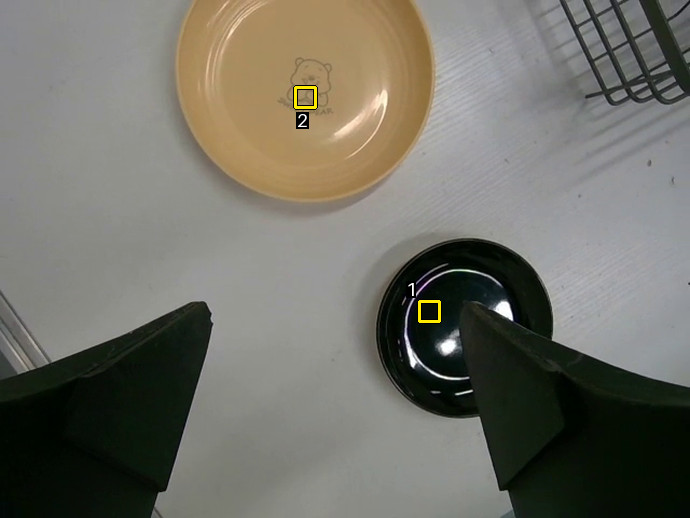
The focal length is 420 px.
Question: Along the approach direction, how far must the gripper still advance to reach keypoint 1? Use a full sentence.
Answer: Ignoring sideways offset, keypoint 1 is ahead of the fingertips along the gripper's axis by 4.4 inches.

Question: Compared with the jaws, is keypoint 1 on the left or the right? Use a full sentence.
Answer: The side of the gripper that keypoint 1 is on is the right.

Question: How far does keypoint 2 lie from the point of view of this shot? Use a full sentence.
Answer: Seen from the camera, keypoint 2 lies at a depth of 13.5 inches.

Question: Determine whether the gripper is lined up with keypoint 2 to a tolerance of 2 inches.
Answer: no

